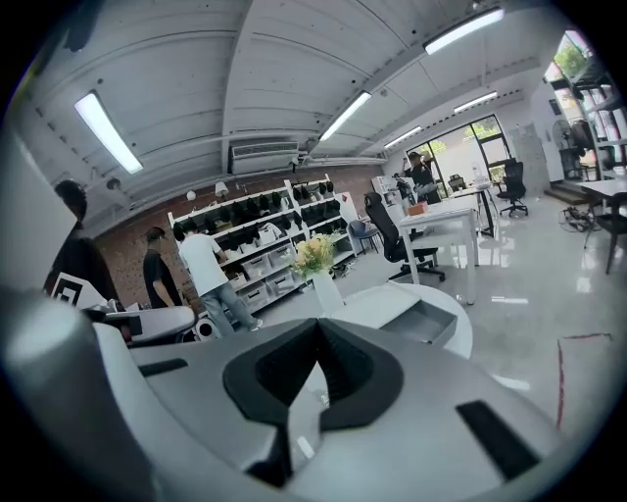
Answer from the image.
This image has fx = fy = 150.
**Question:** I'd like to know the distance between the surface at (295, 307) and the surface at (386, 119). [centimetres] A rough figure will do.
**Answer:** around 448cm

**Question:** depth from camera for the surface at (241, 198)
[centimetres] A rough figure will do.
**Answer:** around 211cm

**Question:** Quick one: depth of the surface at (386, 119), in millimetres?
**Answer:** around 2688mm

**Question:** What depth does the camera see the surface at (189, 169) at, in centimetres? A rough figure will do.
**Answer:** around 199cm

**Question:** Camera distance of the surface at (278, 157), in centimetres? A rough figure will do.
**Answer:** around 260cm

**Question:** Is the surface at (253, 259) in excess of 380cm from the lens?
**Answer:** no

